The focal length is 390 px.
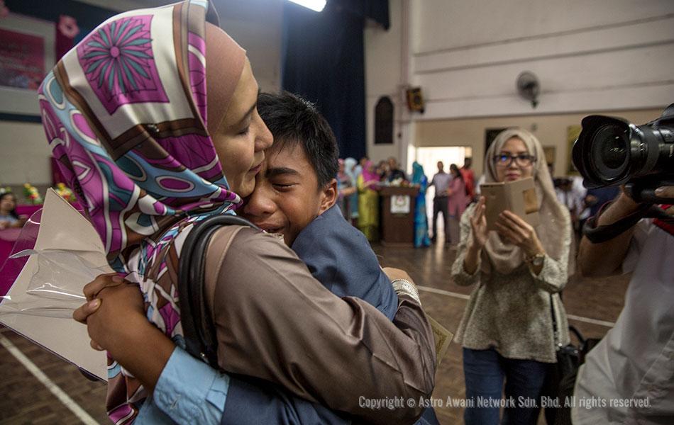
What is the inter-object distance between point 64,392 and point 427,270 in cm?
441

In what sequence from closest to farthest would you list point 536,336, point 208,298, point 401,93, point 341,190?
1. point 208,298
2. point 536,336
3. point 341,190
4. point 401,93

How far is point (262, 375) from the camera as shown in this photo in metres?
0.54

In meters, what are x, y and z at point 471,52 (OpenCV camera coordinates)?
(3.39, -4.05, 9.71)

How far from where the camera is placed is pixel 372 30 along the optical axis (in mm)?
11289

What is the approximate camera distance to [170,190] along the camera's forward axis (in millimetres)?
566

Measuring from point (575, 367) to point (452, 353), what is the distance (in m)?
1.68

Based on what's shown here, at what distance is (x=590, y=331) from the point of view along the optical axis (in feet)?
11.4

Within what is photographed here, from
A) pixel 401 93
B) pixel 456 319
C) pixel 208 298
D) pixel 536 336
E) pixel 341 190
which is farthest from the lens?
pixel 401 93

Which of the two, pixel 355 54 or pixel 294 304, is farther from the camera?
pixel 355 54

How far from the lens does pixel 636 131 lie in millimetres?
792

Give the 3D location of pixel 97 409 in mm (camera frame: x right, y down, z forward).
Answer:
(-1462, 1207, 2355)

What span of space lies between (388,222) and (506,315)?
5884mm

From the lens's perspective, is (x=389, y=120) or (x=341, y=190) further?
(x=389, y=120)

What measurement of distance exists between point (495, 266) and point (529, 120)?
9.36 metres

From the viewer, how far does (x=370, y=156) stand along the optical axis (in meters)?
11.7

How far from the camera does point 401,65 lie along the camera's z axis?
1077 cm

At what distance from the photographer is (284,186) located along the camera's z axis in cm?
90

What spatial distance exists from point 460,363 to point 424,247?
463 cm

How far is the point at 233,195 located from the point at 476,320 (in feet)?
4.55

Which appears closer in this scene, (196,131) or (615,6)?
(196,131)

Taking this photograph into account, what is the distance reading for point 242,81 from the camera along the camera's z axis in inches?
24.4

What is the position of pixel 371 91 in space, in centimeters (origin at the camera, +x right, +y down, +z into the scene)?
(103, -363, 1150)
